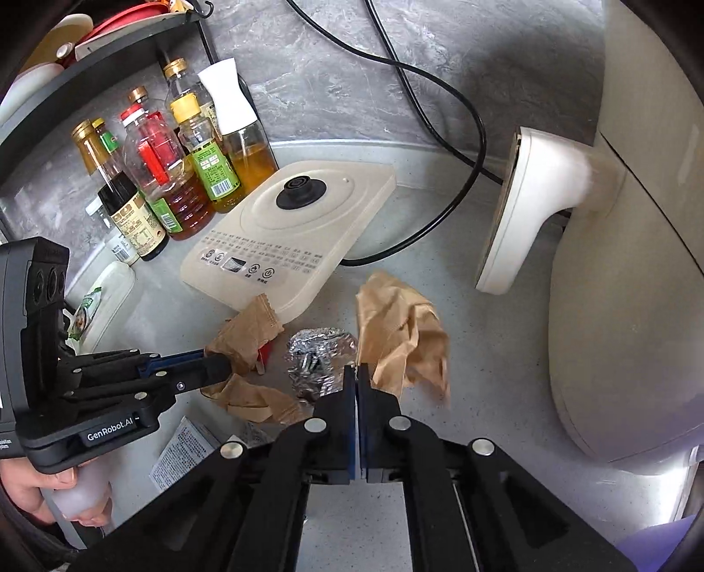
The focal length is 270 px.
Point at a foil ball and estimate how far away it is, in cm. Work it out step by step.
Location: (319, 357)
Edges: (311, 403), (326, 328)
Span in the image = sqrt((326 - 311)^2 + (403 - 328)^2) = 76 px
True span ≈ 4.5 cm
Depth = focal length * true span / span in the image = 270 * 4.5 / 76 = 16.0 cm
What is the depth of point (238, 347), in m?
0.16
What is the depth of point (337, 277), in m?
0.23
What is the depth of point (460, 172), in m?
0.24
